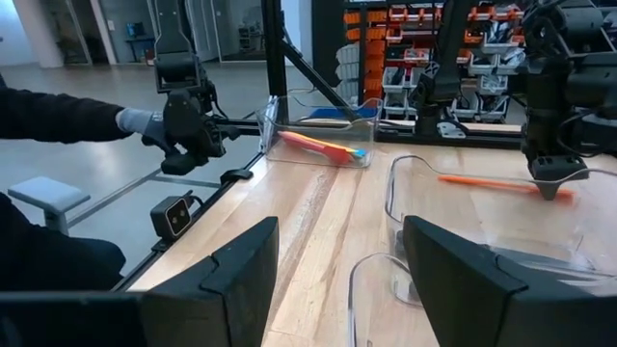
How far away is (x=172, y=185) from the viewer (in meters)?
2.454

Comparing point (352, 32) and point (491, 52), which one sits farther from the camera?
point (352, 32)

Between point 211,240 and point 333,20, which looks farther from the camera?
point 333,20

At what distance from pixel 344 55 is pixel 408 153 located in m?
2.405

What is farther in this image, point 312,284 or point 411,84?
point 411,84

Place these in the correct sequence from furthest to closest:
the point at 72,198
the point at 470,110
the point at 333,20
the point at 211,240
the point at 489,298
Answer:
the point at 333,20, the point at 470,110, the point at 72,198, the point at 211,240, the point at 489,298

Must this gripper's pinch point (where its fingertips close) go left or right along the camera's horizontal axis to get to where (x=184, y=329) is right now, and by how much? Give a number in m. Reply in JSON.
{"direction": "left", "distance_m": 0.029}

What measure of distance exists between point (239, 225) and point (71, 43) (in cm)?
692.3

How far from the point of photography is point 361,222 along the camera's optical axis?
466 mm

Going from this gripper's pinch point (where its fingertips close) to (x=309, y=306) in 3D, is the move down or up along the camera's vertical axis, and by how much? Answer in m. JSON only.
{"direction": "down", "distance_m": 0.124}

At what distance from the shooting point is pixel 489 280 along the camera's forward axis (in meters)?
0.062

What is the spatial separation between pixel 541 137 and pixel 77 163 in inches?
139.74

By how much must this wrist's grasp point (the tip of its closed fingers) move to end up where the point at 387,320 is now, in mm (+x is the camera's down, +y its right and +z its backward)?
(130, 67, -203)

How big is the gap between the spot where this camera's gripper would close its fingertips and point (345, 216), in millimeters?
377

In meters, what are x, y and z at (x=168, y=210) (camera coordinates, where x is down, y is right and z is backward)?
(0.050, -0.196, -0.425)

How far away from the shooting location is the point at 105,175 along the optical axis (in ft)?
8.707

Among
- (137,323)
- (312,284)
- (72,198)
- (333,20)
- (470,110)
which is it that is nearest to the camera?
(137,323)

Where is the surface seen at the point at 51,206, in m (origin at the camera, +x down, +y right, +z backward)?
(0.086, -0.684, -0.808)

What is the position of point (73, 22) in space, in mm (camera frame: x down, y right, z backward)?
(-2639, -4130, -5335)

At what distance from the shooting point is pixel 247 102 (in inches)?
156.17

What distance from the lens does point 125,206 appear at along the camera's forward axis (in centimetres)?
220.2

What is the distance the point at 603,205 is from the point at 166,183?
2.594m

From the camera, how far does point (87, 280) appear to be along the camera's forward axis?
744 mm

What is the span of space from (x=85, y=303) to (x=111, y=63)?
714.9 cm

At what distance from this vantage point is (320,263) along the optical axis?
389mm

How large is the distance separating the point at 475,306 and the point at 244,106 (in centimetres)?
397.2

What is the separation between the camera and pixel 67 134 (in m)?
0.556
